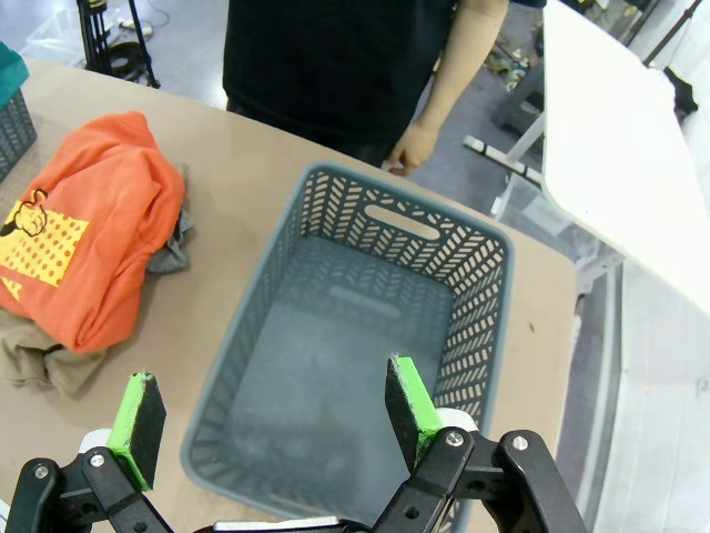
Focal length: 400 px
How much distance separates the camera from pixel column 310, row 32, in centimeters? ~49.2 cm
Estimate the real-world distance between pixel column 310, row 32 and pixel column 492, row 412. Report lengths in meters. ~0.517 m
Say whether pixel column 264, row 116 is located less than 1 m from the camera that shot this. yes
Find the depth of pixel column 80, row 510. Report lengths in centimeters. ~7.3 cm
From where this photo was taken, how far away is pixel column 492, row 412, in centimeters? ~30.6 cm
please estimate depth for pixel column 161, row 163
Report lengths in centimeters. ~37.3 cm
